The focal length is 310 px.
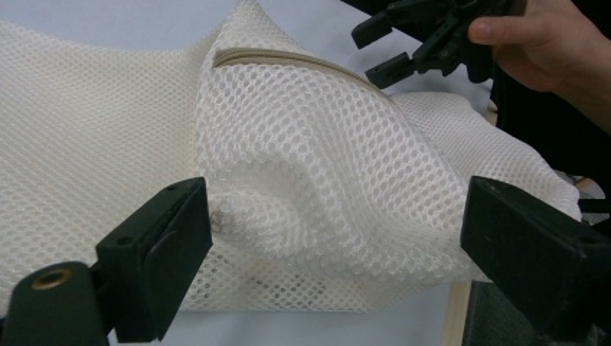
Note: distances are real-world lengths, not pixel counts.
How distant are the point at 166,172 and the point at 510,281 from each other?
20.4 cm

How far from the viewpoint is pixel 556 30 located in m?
0.25

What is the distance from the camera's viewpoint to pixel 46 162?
0.20 meters

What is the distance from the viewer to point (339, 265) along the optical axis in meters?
0.14

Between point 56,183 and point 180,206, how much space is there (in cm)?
16.2

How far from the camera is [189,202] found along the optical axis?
0.09m

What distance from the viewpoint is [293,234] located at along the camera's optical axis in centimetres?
13.8

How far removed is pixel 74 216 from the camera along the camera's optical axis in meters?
0.18

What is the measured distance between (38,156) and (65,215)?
0.05 metres

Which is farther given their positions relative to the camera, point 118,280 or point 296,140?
point 296,140

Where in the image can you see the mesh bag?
(317, 188)

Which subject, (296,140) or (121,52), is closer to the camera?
(296,140)

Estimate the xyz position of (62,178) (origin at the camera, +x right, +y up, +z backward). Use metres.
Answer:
(-0.152, -0.004, -0.195)

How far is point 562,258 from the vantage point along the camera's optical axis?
0.07 m

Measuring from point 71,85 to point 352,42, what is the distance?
0.29 meters

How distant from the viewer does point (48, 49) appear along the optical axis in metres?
0.24

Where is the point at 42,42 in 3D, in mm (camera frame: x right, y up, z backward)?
(-202, 100, -239)
